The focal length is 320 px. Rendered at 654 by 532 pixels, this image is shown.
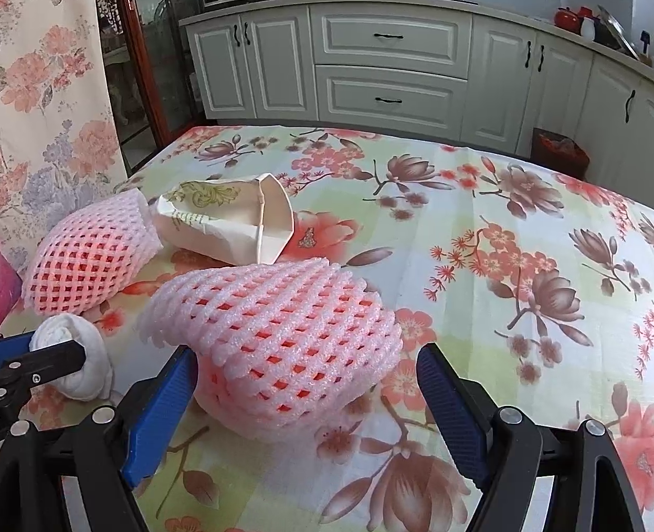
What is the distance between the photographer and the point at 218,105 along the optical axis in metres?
1.716

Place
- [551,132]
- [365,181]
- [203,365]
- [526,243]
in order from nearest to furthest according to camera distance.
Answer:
[203,365] < [526,243] < [365,181] < [551,132]

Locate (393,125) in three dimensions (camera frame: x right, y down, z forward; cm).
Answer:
(34.2, -69.8, 149.1)

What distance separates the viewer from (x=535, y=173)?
29.2cm

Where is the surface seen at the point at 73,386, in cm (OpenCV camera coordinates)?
(-14.4, 7.0, 13.4)

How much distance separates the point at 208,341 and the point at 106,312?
5.71 inches

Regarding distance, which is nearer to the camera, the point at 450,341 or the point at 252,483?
the point at 252,483

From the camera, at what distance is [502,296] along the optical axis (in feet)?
0.628

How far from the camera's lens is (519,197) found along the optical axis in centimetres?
26.2

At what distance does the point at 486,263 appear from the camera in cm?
21.1

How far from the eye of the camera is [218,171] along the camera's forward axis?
317 millimetres

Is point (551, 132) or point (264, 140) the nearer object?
point (264, 140)

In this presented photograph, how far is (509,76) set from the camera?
108.8 centimetres

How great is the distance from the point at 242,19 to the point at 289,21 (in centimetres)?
27.0

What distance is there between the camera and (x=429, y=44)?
1.134 m

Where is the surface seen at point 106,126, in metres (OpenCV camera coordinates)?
(-0.460, -0.297, 0.518)

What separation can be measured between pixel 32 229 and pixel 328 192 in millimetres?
556

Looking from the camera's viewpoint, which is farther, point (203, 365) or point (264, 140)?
point (264, 140)

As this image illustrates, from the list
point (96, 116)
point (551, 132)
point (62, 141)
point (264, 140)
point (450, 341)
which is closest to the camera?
point (450, 341)

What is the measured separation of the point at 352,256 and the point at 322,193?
0.079 meters

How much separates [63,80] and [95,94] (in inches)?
3.40

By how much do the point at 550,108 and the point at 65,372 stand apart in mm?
1716

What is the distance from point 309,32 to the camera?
1250 millimetres
